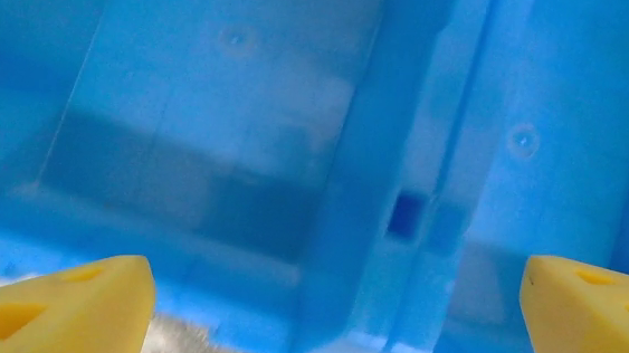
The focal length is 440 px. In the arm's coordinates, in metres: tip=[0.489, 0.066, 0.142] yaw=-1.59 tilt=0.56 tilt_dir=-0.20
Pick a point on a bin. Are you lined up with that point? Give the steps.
Bin: at (336, 82)
Where the gripper would land: (308, 215)
Error right in the picture ≈ 0.014 m
Error up in the picture ≈ 0.065 m
Picture right, in the arm's axes = (cos(yaw), sin(yaw)) = (cos(-1.59), sin(-1.59)) = (-0.019, -1.000)
Picture up, in the arm's axes = (-sin(yaw), cos(yaw)) = (1.000, -0.019)
Move = error right × picture right + error up × picture up = 0.014 × (-0.019, -1.000) + 0.065 × (1.000, -0.019) = (0.065, -0.015) m
New position = tip + move = (0.489, 0.066) + (0.065, -0.015) = (0.554, 0.051) m
Length of the move = √(0.065² + (-0.015)²) = 0.067 m
Lined up (within 0.02 m)? 0.067 ≥ 0.02, so no
